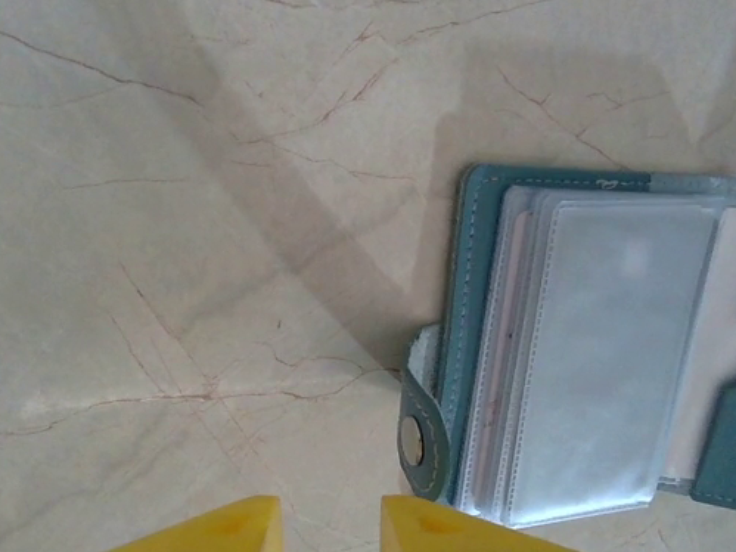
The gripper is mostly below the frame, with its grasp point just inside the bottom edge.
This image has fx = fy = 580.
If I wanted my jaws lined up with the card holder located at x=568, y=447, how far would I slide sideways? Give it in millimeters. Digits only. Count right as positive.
+68
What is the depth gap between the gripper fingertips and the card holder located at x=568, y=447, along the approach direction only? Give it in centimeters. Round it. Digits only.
6
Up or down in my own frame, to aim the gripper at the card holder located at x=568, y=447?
down
